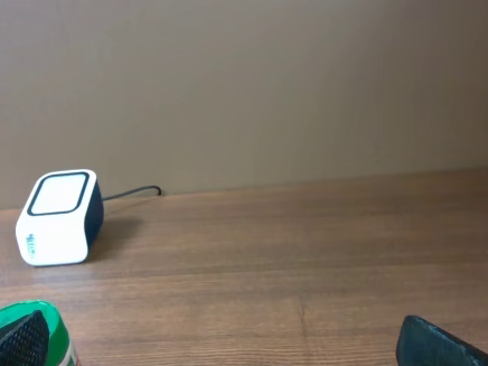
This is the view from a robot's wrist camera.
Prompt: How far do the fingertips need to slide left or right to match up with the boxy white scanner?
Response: Left 20.6 centimeters.

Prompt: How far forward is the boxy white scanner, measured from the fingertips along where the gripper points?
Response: 33.2 centimeters.

